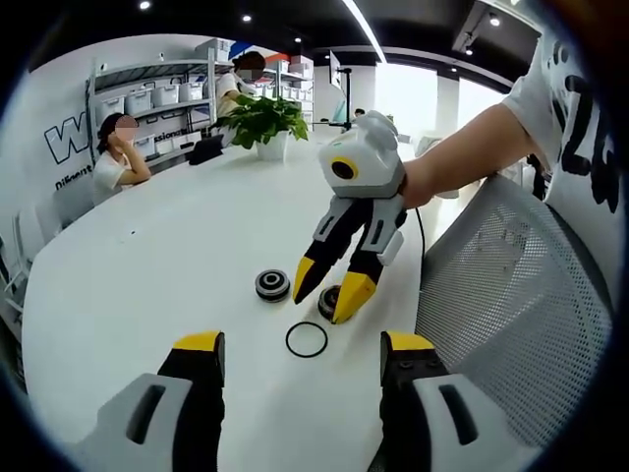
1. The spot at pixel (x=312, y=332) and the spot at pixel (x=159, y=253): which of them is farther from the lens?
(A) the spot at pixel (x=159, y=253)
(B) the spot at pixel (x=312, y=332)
A
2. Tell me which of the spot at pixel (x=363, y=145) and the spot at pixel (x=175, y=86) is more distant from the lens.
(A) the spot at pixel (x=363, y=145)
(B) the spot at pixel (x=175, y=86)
B
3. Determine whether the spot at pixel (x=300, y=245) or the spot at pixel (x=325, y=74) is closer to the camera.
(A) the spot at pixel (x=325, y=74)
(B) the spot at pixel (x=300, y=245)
B
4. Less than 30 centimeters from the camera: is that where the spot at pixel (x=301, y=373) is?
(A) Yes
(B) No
A
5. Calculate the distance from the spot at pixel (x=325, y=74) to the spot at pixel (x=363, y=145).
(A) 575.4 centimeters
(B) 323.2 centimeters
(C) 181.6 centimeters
A
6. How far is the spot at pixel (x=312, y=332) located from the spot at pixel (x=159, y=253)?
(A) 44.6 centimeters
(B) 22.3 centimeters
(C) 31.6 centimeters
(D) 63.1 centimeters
C
